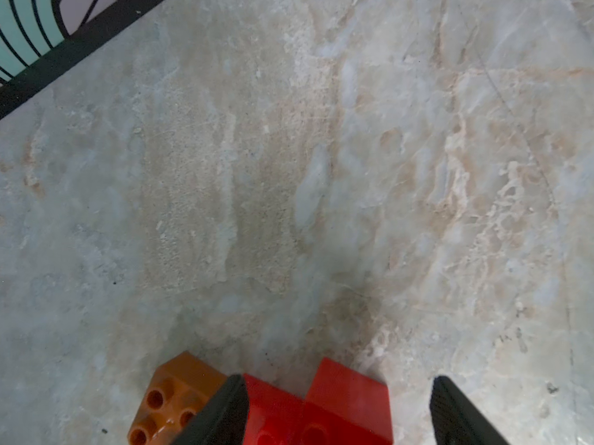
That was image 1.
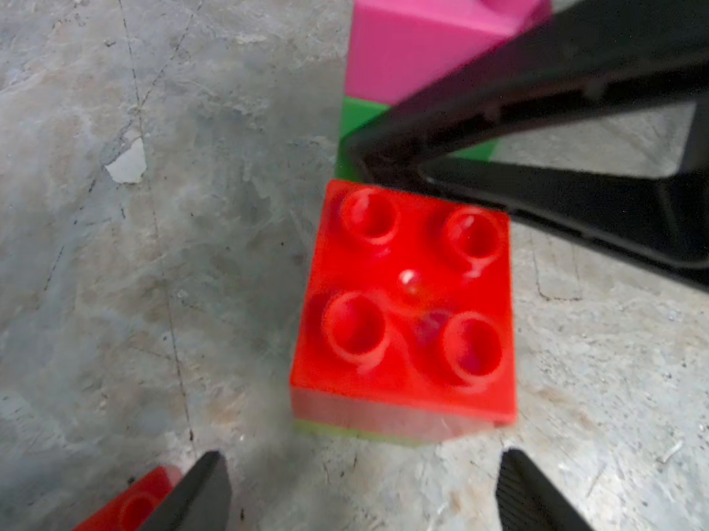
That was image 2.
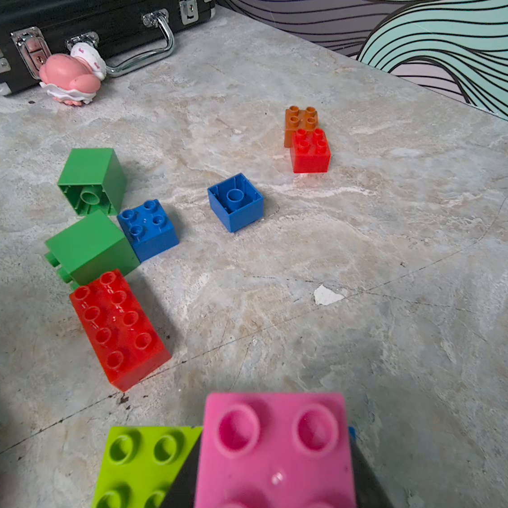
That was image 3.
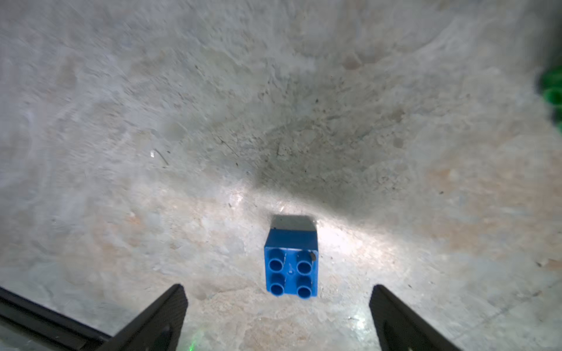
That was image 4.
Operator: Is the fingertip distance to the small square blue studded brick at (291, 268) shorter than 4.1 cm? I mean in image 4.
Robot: Yes
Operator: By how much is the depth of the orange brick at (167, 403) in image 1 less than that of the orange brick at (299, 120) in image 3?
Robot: 17.3 cm
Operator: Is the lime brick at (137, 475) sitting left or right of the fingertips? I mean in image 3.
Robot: Left
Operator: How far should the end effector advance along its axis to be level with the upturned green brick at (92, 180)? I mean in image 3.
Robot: About 16.8 cm
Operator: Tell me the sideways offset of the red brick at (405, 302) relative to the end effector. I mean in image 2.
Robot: Right by 0.8 cm
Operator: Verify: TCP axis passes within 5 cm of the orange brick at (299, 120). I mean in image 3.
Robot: No
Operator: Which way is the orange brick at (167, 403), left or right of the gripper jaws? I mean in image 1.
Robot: Left
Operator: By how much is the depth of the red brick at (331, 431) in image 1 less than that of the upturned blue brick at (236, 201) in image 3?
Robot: 13.6 cm
